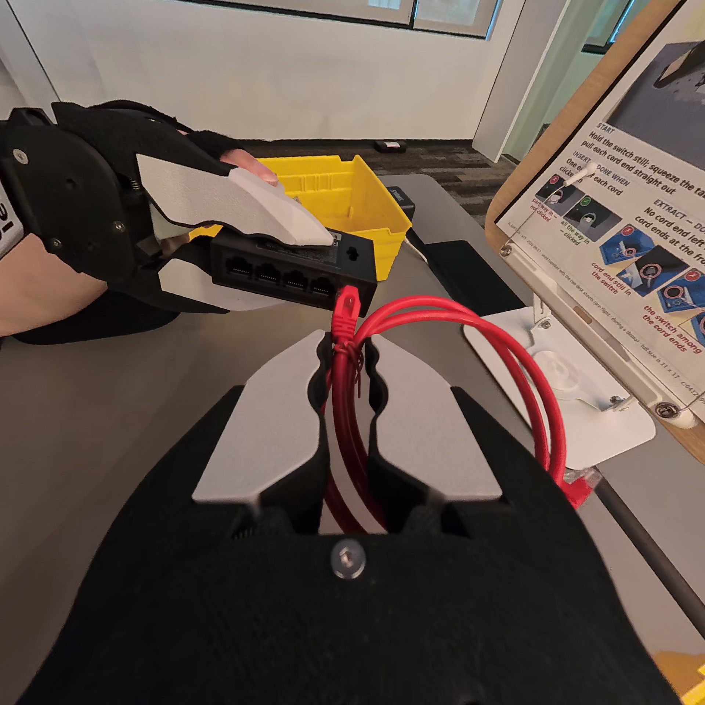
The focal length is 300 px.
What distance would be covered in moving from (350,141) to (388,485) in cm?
330.2

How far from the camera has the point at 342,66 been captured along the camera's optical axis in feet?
7.346

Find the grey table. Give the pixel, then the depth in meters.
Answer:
[114,400], 0.314 meters

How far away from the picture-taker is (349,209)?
555 mm

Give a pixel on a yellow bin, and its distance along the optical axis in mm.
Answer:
[343,202], 542 mm

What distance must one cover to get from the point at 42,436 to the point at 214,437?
0.340 m

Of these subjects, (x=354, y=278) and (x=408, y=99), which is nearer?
(x=354, y=278)

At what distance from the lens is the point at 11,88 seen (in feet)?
5.438

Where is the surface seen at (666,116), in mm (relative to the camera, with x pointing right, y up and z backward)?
(240, 181, -227)

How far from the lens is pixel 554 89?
2.523m

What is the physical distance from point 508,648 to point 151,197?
193 millimetres

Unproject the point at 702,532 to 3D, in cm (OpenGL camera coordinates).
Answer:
(35.6, -18.3, -30.1)

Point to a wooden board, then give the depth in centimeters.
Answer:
(542,160), 30.2 centimeters

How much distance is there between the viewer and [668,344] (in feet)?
0.727

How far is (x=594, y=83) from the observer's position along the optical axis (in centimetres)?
26.6

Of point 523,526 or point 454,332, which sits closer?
point 523,526

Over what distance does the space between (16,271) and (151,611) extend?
1.225ft

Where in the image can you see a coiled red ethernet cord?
[458,316]

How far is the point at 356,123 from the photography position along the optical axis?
2.570 meters

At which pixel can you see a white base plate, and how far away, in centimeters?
[564,381], 38.3 centimeters

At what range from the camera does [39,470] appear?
268mm

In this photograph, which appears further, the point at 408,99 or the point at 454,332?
the point at 408,99
